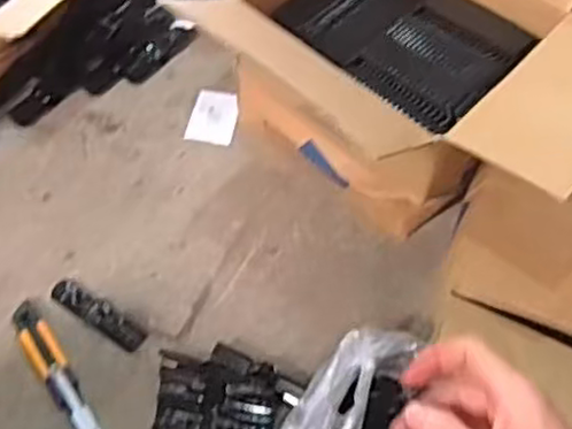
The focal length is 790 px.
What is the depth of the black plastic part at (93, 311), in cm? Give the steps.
Edges: (54, 285), (143, 344)
Real size ~ 12.8 cm
Apparent size = sqrt((143 - 54)**2 + (344 - 285)**2) = 107 px
Depth = focal length * real size / apparent size = 790 * 12.8 / 107 = 94.5 cm
